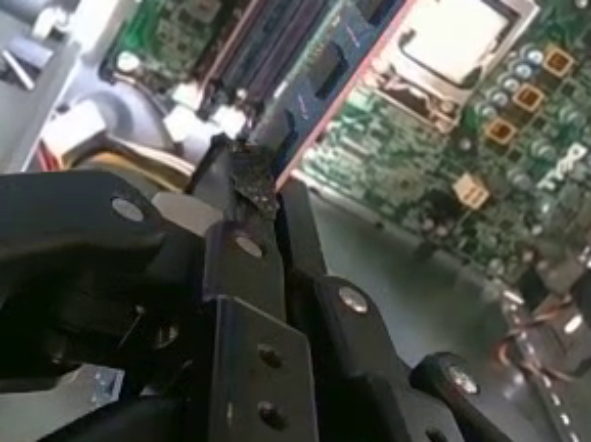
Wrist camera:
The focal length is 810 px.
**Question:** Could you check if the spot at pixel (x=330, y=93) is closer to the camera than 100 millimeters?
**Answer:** no

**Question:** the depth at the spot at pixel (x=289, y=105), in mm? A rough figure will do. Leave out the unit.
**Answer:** 165

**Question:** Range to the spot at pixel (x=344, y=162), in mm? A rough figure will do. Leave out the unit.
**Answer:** 374

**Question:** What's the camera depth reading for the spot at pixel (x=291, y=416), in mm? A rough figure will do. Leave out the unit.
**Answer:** 84

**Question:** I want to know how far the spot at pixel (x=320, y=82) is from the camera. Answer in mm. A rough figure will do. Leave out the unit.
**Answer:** 160

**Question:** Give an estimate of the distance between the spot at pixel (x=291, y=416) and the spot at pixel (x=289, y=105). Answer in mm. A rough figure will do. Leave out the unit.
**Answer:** 92

